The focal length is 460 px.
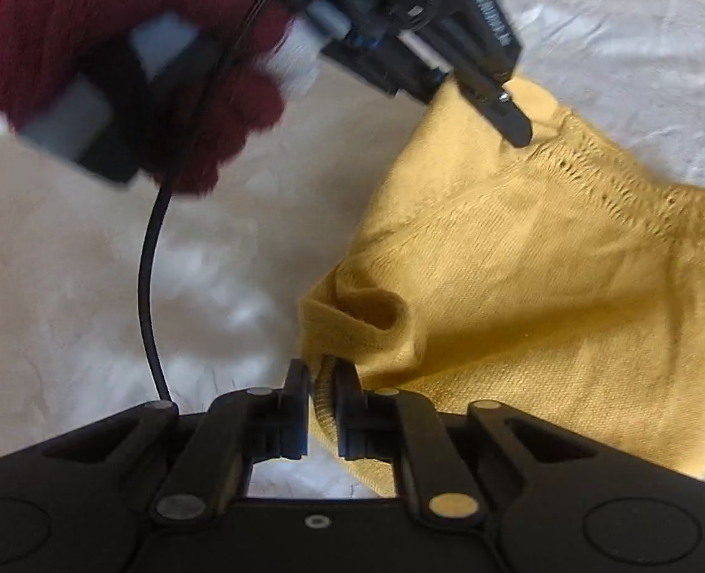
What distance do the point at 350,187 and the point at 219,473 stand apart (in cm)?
26.0

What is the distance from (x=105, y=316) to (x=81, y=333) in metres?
0.023

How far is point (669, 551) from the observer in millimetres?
42

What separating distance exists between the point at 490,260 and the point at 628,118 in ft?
0.653

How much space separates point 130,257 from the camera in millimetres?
316

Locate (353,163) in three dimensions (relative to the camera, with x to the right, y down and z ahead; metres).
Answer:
(0.001, -0.087, 0.320)

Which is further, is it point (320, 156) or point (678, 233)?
point (320, 156)

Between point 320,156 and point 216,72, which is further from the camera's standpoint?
point 320,156

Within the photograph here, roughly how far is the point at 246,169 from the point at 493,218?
0.206 m

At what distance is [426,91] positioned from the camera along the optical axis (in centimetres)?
22.6

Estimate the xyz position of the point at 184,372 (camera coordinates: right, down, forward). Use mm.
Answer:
(-95, 50, 250)

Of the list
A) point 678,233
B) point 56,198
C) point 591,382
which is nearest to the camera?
point 591,382

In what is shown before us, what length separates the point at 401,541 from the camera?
53 mm

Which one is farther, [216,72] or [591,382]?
[591,382]

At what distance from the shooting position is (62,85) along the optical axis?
12.2 centimetres

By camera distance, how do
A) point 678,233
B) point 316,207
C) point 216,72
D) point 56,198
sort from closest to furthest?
point 216,72 → point 678,233 → point 316,207 → point 56,198

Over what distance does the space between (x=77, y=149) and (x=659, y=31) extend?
53.2 centimetres

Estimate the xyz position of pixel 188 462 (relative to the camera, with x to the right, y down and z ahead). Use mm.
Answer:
(-26, 28, 67)

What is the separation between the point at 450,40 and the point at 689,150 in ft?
0.750

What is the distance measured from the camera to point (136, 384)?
250 millimetres

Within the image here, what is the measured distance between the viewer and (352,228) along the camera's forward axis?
0.935 ft

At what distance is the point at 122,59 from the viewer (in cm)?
12.5

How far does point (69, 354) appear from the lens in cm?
27.3
